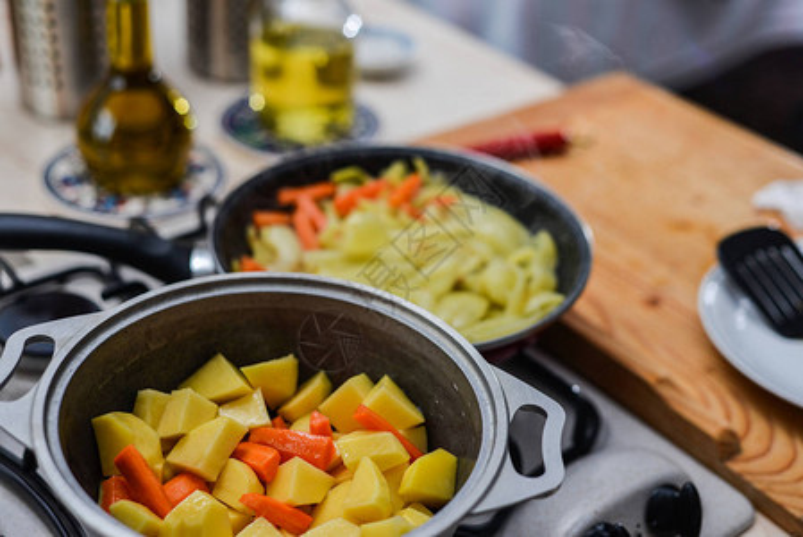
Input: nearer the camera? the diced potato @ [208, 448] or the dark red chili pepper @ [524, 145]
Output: the diced potato
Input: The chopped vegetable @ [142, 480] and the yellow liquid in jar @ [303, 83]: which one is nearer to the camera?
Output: the chopped vegetable
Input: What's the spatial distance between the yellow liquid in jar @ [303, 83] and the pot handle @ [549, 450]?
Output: 25 inches
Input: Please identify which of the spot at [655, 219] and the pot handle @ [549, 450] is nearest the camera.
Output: the pot handle @ [549, 450]
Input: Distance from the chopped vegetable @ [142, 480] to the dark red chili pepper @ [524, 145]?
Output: 24 inches
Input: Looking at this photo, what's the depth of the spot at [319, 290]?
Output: 31 inches
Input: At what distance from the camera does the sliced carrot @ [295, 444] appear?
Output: 30 inches
